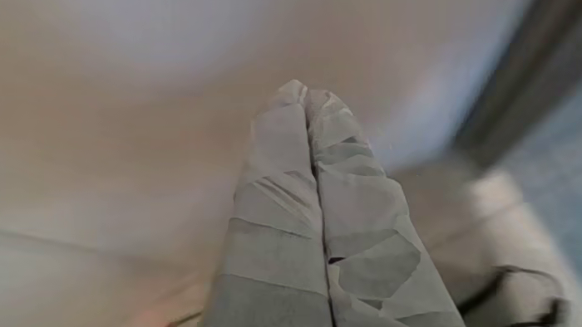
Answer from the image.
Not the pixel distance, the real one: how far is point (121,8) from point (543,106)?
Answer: 22.5 inches
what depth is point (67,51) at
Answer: 10.7 inches
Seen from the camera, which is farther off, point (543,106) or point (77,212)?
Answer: Point (543,106)
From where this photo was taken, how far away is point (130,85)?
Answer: 13.1 inches
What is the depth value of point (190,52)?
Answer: 13.0 inches
